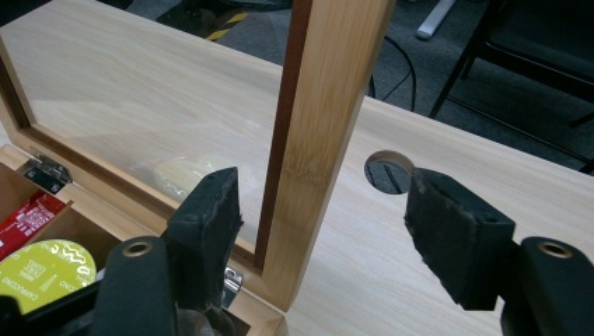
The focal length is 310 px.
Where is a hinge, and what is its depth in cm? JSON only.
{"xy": [46, 172], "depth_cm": 20.3}
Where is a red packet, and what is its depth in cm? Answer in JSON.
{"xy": [39, 209], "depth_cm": 21.1}
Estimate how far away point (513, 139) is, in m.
1.100
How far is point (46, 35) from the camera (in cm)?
40.6
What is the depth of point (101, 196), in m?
0.189
